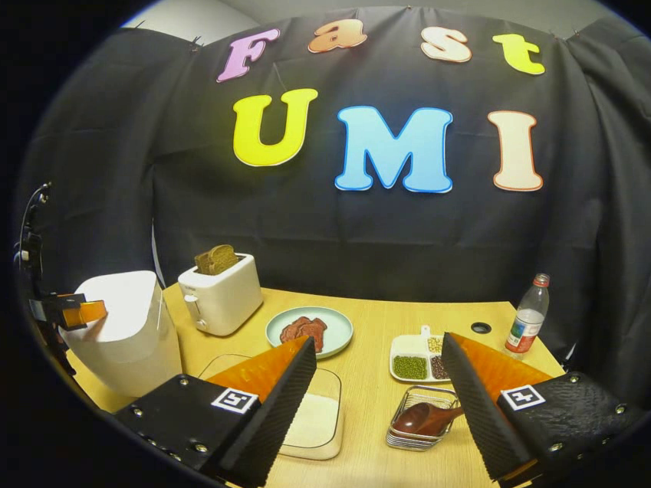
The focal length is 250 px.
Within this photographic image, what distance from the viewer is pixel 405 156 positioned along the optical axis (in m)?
0.625

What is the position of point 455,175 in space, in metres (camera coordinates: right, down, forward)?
(0.359, -0.222, 0.594)

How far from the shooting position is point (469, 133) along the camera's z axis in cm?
54.8

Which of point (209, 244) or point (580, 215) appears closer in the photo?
point (580, 215)

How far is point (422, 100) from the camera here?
1.850 ft

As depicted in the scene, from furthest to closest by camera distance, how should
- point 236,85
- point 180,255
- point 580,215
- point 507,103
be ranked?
1. point 180,255
2. point 236,85
3. point 507,103
4. point 580,215

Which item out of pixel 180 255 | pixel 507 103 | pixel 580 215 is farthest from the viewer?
pixel 180 255

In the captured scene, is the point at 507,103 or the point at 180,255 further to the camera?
the point at 180,255

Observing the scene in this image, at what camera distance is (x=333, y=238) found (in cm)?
74.5

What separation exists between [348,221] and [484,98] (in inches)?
24.35

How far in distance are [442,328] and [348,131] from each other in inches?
26.20

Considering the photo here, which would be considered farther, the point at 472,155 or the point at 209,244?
the point at 209,244

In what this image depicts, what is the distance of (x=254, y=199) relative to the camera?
2.569 ft

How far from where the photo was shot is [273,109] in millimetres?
694

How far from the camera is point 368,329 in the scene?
55.6cm

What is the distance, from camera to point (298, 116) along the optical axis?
67.7cm

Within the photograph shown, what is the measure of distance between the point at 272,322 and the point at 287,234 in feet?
1.090

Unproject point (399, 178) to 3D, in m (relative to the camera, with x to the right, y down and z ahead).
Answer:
(0.204, -0.212, 0.645)

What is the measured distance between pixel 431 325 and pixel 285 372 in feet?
1.764

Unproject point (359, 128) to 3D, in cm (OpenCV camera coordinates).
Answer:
(8.4, -38.3, 64.0)

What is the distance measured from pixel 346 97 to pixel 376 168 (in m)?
0.277

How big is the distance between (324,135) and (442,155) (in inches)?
13.95

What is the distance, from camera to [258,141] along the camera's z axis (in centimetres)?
73.0
